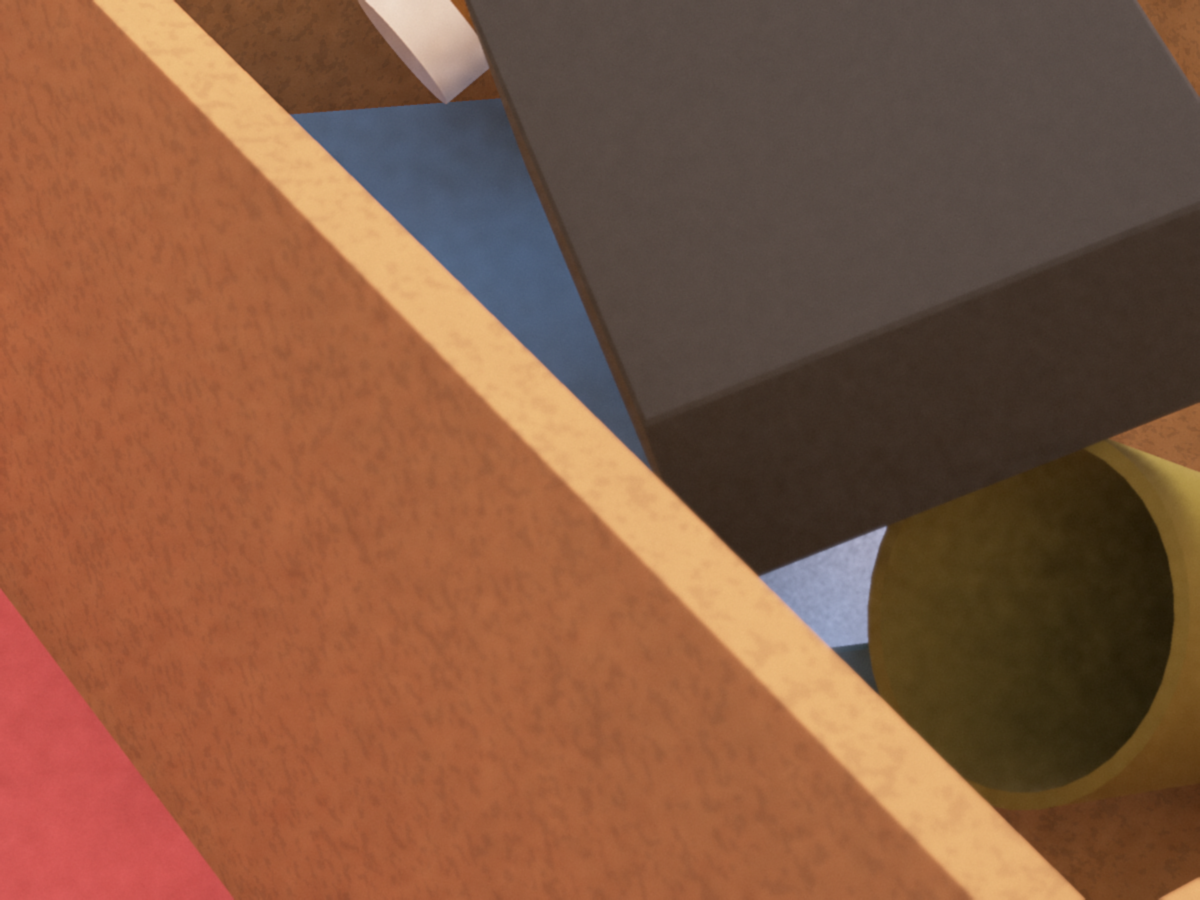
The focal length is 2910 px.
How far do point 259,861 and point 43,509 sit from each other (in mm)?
87

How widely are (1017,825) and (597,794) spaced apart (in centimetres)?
18.8

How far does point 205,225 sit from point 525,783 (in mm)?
103

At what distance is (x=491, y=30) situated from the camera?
521mm

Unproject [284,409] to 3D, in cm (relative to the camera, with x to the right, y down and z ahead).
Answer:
(-4.9, -0.6, 45.5)

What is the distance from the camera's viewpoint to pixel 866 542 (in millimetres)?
564

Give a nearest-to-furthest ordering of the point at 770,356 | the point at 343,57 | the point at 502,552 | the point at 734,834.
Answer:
the point at 734,834
the point at 502,552
the point at 770,356
the point at 343,57

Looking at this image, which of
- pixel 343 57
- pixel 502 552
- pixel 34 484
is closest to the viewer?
pixel 502 552

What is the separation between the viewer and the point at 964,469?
19.51 inches

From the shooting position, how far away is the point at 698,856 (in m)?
0.389

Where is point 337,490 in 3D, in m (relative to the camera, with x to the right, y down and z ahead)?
(-0.040, 0.006, 0.448)

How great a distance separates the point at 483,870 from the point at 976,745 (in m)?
0.120

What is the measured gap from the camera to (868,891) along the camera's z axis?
0.356 meters

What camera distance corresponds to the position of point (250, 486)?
0.476 metres

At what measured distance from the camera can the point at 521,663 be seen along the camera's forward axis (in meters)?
0.414

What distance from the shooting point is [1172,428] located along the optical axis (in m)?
0.675

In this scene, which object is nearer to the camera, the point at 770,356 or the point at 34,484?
the point at 770,356

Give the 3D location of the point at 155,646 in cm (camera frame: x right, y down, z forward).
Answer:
(-8.2, 3.6, 53.8)

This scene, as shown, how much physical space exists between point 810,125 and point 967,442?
0.196ft

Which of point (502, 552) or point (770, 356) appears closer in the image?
point (502, 552)

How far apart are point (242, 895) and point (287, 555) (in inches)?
3.83

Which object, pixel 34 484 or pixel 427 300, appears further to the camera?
pixel 34 484

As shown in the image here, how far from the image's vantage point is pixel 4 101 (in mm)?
512
